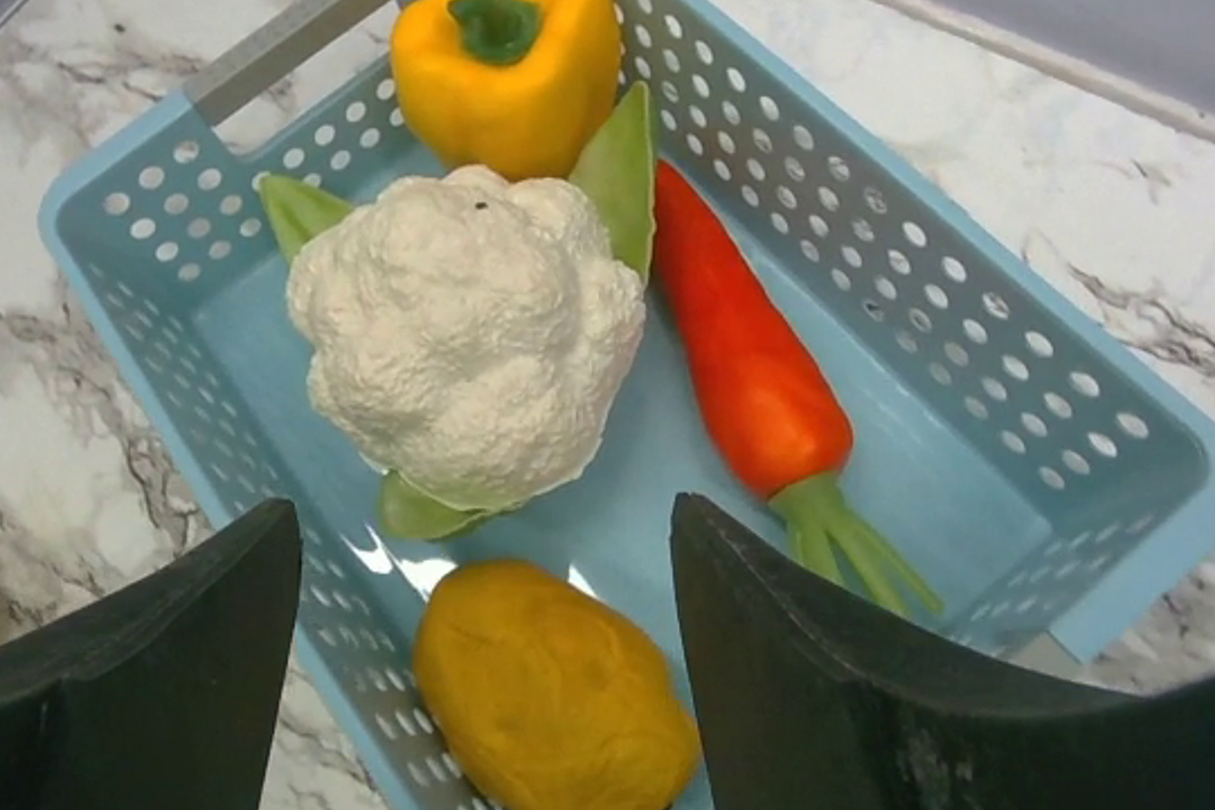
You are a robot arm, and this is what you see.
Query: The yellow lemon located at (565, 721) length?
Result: Looks like 86 mm.
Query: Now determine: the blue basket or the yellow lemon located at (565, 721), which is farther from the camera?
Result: That would be the blue basket.
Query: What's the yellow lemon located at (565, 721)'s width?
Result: 59 mm, roughly.
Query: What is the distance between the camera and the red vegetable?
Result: It's about 273 mm away.
